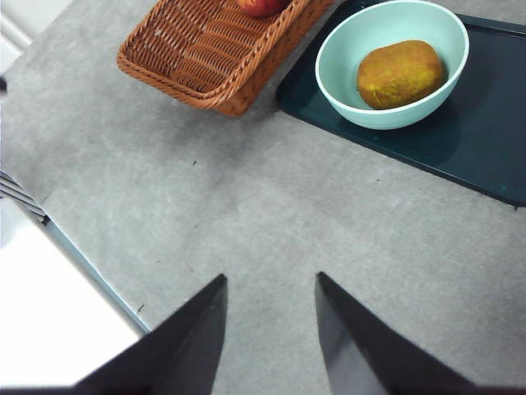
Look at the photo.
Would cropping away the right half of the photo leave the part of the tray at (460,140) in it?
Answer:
no
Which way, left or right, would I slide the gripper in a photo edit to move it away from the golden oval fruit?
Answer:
left
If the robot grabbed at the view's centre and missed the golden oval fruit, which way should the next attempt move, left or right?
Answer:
right
